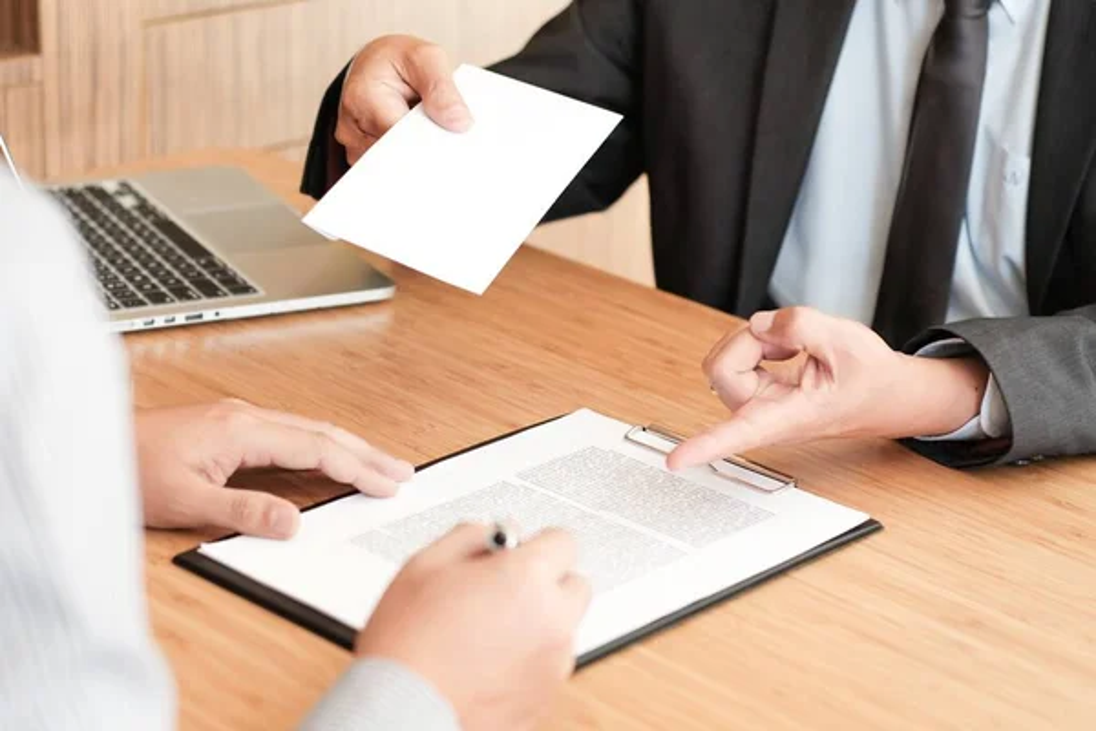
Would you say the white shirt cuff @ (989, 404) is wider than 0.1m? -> no
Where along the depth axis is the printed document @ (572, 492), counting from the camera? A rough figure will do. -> 1.4m
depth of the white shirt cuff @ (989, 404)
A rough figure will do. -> 1.5m
